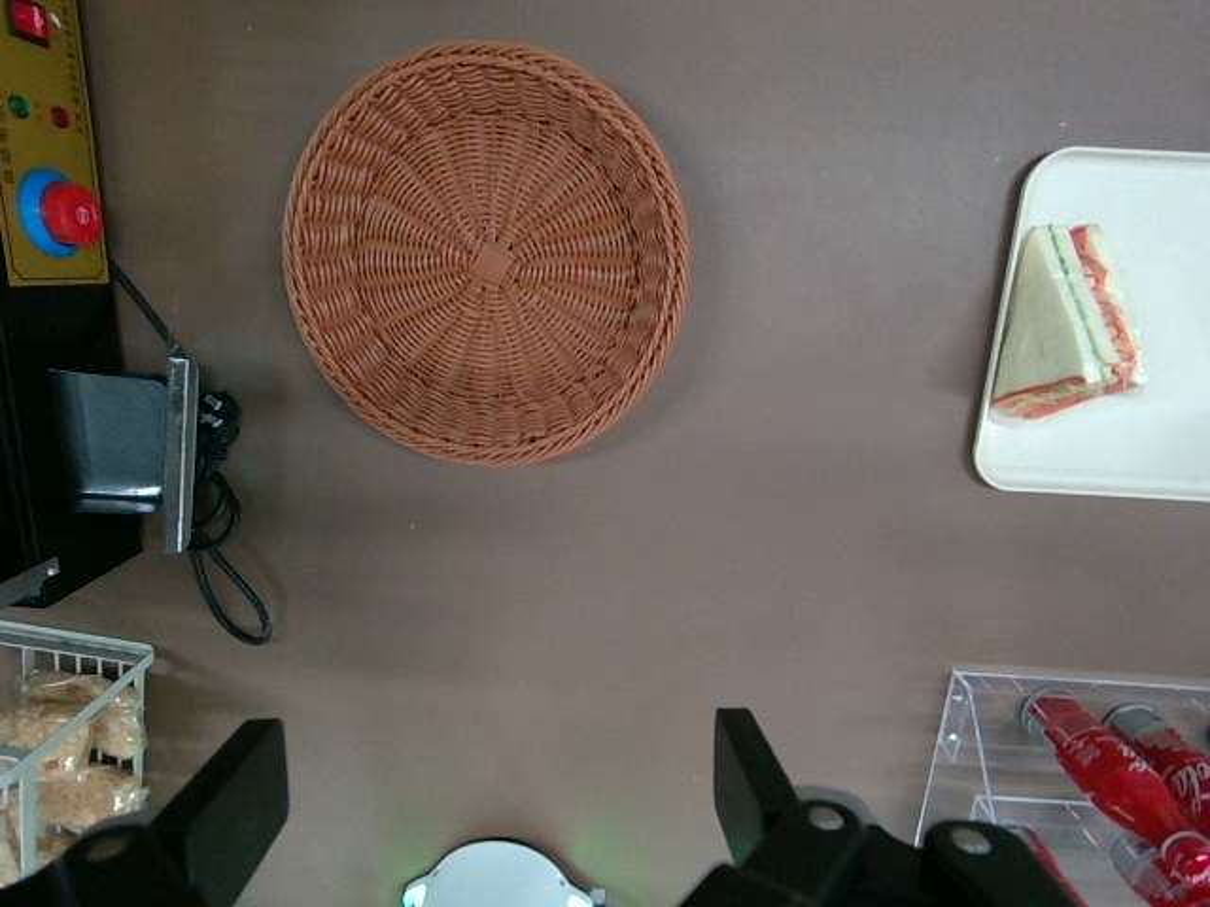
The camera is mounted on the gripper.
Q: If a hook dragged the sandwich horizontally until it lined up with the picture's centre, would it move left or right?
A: Left.
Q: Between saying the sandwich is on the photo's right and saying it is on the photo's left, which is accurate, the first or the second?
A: The first.
